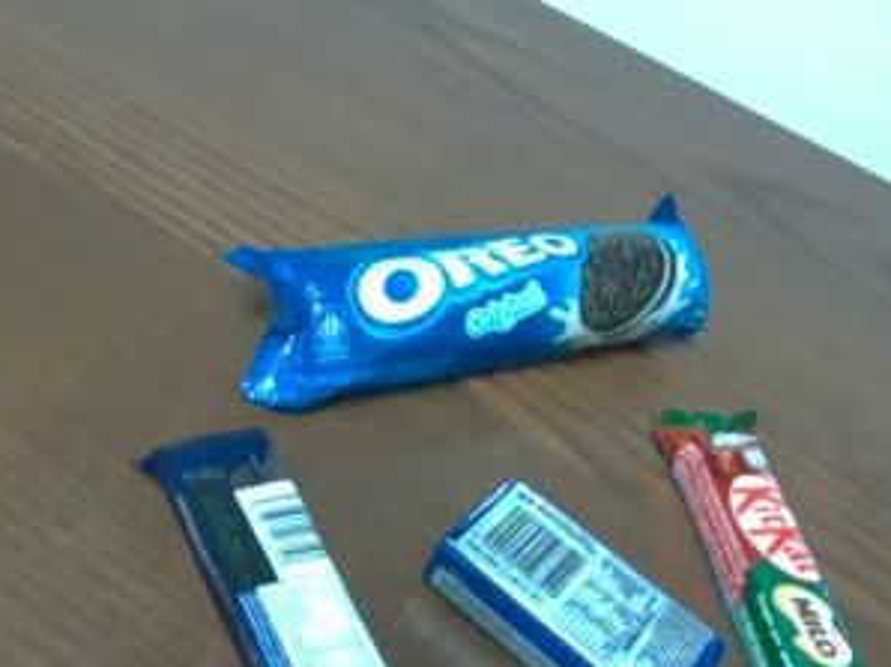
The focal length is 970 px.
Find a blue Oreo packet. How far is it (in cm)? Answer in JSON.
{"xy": [420, 309], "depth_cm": 29.9}
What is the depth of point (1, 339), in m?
0.29
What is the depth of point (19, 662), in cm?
22.7
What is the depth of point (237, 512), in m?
0.25
